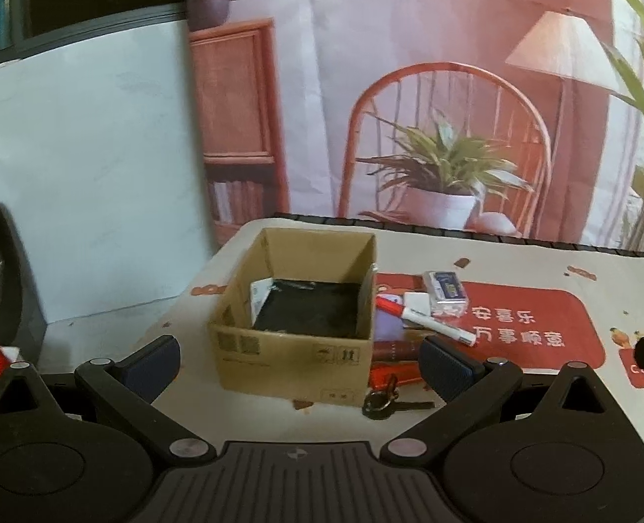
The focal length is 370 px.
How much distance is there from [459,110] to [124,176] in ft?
3.26

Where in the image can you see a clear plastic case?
[445, 293]

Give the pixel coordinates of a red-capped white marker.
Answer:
(438,326)

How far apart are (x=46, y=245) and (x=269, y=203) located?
2.867 ft

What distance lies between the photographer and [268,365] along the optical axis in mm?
339

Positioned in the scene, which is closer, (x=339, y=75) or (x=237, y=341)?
(x=237, y=341)

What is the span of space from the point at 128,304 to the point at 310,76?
3.566ft

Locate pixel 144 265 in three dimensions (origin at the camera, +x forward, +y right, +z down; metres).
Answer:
(1.228, -0.633, 0.019)

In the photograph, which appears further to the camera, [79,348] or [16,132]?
[79,348]

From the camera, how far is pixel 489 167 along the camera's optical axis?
63.1 centimetres

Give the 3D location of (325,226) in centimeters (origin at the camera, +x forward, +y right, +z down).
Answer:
(73.7, 0.7, -6.9)

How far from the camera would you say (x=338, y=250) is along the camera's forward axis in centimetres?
49.2

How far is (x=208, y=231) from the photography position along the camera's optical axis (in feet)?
4.21

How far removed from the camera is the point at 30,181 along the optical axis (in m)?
0.90

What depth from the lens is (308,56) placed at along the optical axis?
1.981ft

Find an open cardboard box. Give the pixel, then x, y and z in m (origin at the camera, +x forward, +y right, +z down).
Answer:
(299, 312), at (0.466, -0.028, 0.065)

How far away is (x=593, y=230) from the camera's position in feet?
2.05

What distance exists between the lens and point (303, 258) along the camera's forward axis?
50.2 centimetres

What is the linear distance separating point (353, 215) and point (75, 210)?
3.010ft

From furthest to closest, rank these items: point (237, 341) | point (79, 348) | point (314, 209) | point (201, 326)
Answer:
point (79, 348)
point (314, 209)
point (201, 326)
point (237, 341)

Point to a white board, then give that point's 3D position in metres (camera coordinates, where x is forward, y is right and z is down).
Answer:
[91, 173], at (0.998, -0.734, -0.276)
